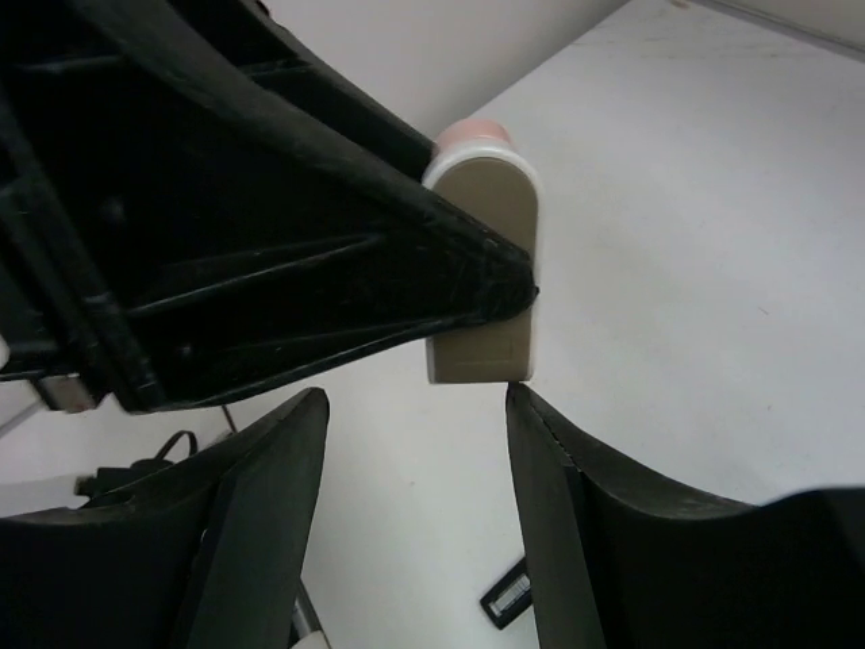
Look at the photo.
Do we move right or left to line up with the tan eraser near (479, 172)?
right
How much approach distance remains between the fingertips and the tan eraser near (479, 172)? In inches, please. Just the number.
0.5
